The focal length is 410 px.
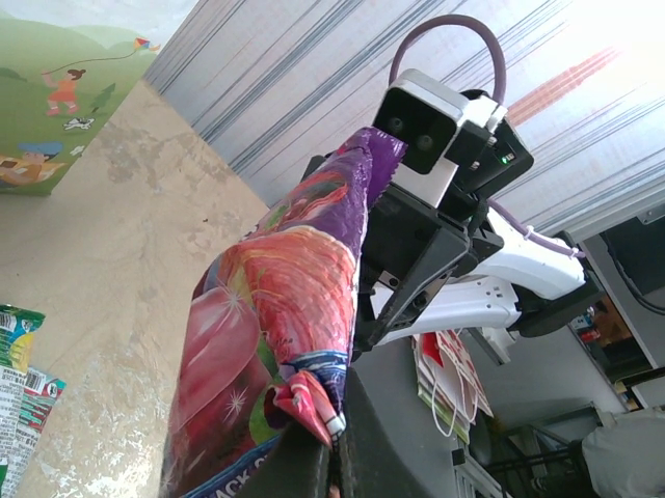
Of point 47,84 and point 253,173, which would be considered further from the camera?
point 253,173

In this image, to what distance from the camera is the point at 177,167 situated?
59.4 centimetres

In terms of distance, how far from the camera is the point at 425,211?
0.24m

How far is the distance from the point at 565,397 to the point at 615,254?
136.1 centimetres

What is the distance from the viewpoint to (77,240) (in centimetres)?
41.4

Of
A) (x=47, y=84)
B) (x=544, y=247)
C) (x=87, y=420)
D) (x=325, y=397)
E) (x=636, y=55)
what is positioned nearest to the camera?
(x=325, y=397)

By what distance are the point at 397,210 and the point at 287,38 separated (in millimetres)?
521

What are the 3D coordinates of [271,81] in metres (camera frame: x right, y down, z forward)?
(-0.095, -0.278, 0.680)

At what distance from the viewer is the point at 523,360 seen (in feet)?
9.50

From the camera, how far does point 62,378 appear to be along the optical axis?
342mm

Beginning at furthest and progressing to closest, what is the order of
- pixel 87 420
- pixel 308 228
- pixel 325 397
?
1. pixel 87 420
2. pixel 308 228
3. pixel 325 397

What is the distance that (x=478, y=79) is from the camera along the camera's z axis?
0.64 m

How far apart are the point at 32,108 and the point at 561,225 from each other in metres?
0.80

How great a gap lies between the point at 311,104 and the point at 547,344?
9.102 feet

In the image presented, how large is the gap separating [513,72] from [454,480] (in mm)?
737

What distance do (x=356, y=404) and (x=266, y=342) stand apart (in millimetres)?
24

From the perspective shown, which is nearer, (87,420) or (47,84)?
(47,84)

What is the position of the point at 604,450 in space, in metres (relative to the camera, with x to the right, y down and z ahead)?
(1.587, 1.177, 2.304)

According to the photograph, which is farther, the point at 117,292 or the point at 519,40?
the point at 519,40

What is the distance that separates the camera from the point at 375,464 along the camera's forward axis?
5.8 centimetres

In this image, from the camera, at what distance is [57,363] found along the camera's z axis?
344 millimetres

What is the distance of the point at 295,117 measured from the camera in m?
0.71

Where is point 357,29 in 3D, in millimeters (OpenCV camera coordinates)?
(46, -335, 622)
